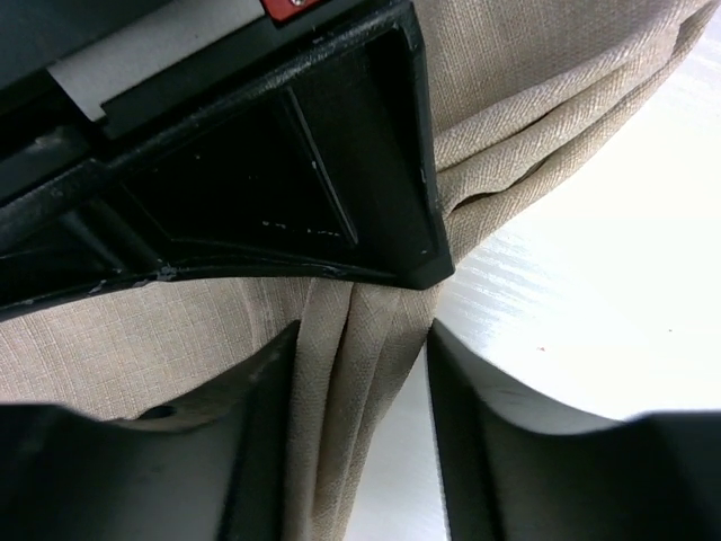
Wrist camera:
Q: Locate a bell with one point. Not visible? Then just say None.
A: None
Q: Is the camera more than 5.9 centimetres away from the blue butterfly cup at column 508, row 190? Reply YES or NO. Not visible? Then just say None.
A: None
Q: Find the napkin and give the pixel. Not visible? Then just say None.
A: column 338, row 395
